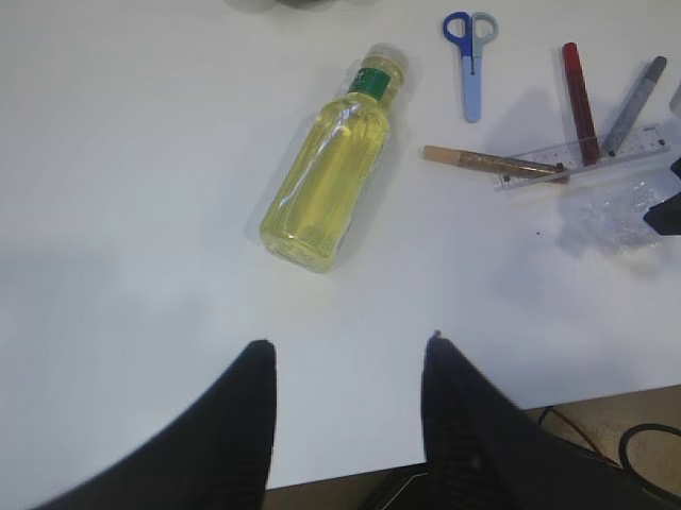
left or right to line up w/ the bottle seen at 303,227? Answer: left
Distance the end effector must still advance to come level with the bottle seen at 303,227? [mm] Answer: 260
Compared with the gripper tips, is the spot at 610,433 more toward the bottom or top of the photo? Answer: bottom
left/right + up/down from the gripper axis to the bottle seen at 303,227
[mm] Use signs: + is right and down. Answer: [-32, 58]
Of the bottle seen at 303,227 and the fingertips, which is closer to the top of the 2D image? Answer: the bottle seen at 303,227
